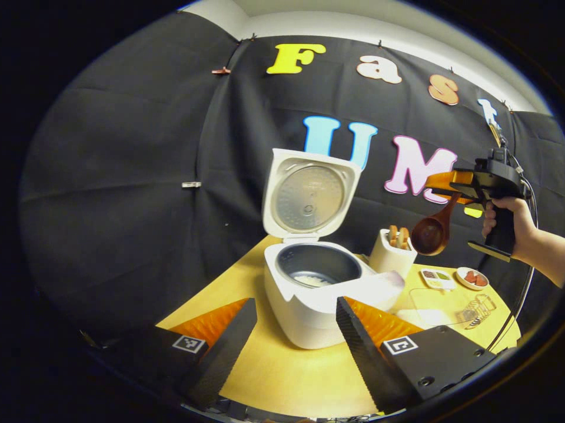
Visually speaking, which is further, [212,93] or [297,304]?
[212,93]

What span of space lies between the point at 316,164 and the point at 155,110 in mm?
684

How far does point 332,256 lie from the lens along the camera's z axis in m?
0.48

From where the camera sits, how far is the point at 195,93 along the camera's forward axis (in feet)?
2.13

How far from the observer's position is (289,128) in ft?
2.56

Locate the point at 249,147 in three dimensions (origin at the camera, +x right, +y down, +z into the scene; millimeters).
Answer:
(-156, -333, 813)

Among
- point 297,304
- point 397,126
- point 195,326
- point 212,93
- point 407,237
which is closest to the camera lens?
point 195,326

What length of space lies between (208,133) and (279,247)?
0.72 m

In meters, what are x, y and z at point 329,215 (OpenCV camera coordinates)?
(0.129, 0.013, 0.502)

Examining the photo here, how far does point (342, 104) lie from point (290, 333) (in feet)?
3.06

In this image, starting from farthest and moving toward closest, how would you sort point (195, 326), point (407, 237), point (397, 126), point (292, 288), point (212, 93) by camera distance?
point (212, 93) → point (397, 126) → point (407, 237) → point (292, 288) → point (195, 326)

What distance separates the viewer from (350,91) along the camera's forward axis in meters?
0.66

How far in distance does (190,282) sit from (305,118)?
1.10 m

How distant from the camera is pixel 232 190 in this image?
87.4cm

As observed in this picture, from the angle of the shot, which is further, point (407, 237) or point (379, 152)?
point (379, 152)

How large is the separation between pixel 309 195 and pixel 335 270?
0.795 feet

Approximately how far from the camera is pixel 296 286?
1.053 ft

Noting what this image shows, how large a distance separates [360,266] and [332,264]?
10.0cm

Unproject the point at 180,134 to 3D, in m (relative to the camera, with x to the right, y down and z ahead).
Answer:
(-0.455, -0.384, 0.680)

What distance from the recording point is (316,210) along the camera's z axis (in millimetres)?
480

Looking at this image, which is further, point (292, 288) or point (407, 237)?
point (407, 237)

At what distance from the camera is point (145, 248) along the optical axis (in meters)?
0.63

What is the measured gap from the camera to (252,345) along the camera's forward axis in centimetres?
28.1
